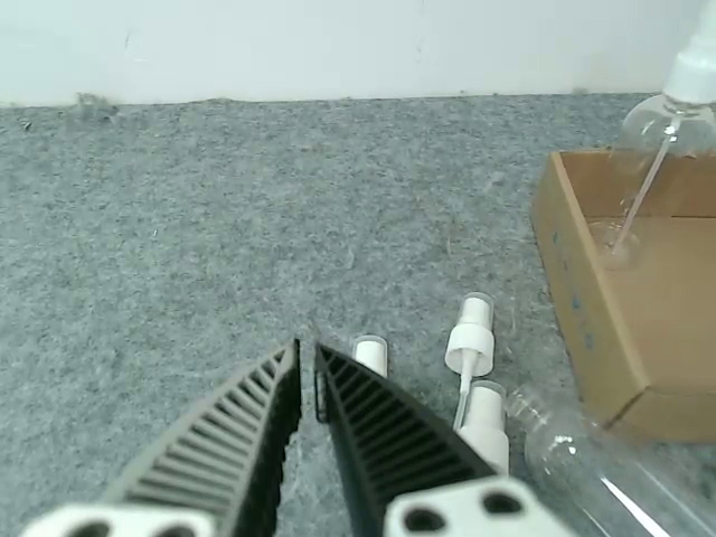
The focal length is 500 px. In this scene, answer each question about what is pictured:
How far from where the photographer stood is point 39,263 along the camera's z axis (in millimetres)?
272

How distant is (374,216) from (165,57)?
0.692 ft

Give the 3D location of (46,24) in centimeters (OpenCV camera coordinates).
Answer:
(-21.8, -17.6, 35.3)

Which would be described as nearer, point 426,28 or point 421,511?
point 421,511

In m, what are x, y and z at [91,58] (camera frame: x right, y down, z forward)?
(-0.193, -0.157, 0.368)

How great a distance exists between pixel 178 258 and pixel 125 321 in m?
0.042

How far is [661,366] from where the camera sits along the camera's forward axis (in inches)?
9.36

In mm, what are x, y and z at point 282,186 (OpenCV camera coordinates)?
(-45, -53, 305)

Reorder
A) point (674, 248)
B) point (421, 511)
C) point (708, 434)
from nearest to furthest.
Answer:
point (421, 511)
point (708, 434)
point (674, 248)

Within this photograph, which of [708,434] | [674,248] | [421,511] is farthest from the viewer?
[674,248]

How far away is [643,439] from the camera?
21.0 cm

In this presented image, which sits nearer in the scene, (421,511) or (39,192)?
(421,511)

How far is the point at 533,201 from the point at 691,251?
0.090 metres

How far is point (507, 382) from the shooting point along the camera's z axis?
0.228 m

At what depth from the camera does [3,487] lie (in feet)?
0.678

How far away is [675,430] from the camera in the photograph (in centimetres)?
20.2

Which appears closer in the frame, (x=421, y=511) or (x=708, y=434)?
(x=421, y=511)

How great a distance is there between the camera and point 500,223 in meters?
0.284

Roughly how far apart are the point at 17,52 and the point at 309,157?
23.4cm

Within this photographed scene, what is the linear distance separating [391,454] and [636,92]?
0.414 m

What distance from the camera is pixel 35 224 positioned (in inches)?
11.37

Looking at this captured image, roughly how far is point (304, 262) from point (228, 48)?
0.648 ft

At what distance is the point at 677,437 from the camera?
0.206m
